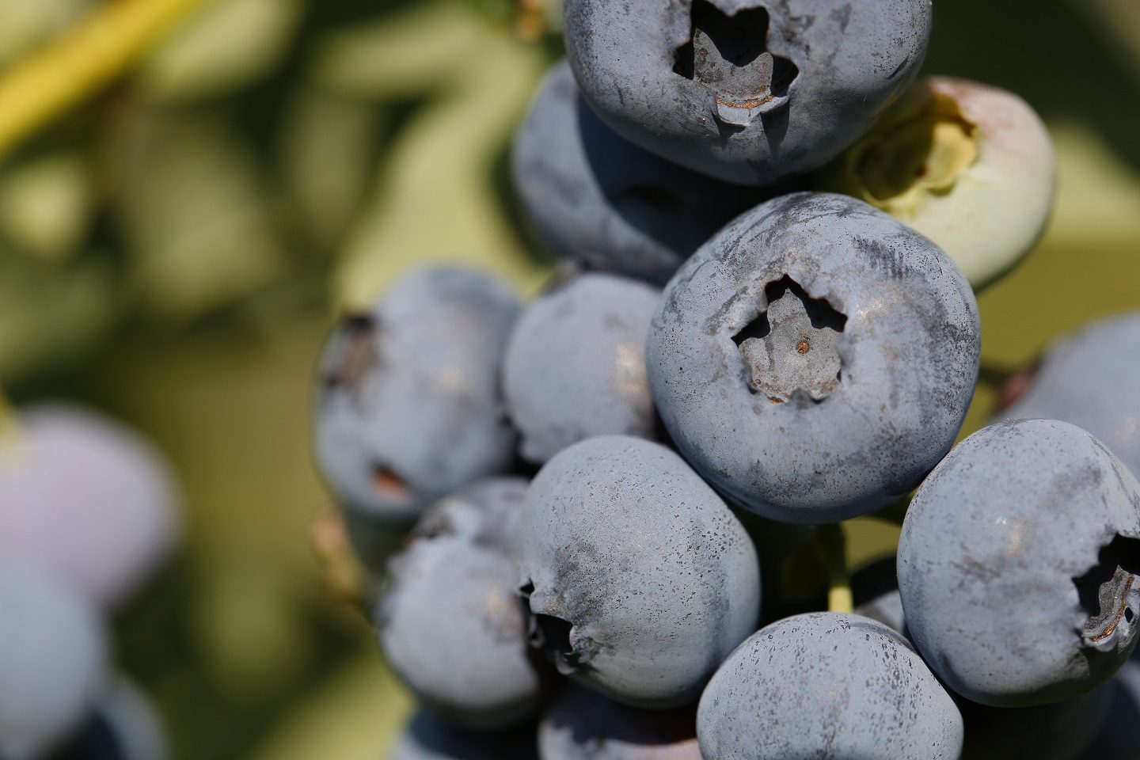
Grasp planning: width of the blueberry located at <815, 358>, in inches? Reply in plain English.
The blueberry located at <815, 358>: about 0.7 inches.
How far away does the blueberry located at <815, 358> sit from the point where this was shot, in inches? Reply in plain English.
Approximately 3.6 inches.
